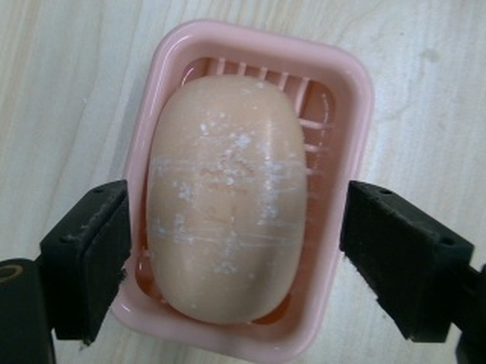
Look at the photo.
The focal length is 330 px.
Operator: How far should the jaws open to grab the oval peach soap bar near x=227, y=202, in cm?
Robot: Just about 5.5 cm.
Operator: What's the span of the oval peach soap bar near x=227, y=202 along its longest direction, in cm?
Robot: 8.9 cm or so.
